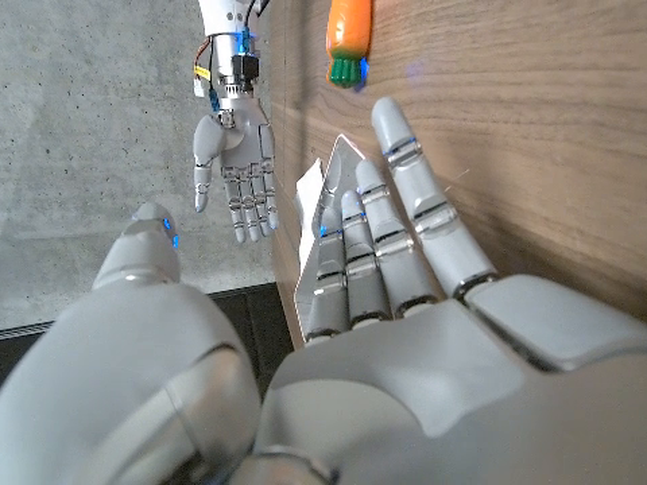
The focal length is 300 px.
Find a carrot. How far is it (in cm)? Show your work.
Location: (349, 27)
Endpoints: (326, 44), (370, 44)
Apparent size = 370 - 326 = 44 px
Physical size ~ 3.9 cm
Distance = focal length * physical size / apparent size = 300 * 3.9 / 44 = 26.6 cm
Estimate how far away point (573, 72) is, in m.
0.122
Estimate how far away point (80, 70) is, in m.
0.726
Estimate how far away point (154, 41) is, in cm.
74.6
